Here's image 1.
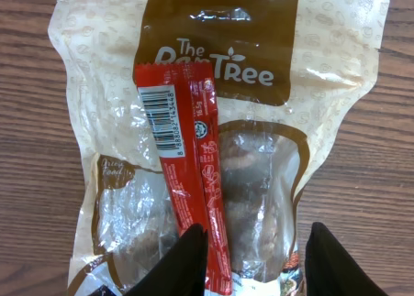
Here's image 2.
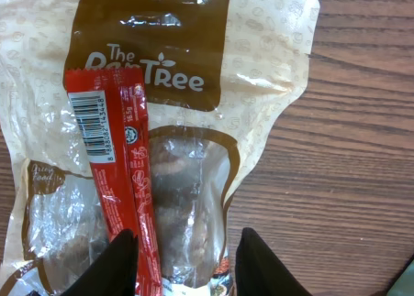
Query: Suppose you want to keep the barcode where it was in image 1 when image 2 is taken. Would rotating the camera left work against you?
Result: no
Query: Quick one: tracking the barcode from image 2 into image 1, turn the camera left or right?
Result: right
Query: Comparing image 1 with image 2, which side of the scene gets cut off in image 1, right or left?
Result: right
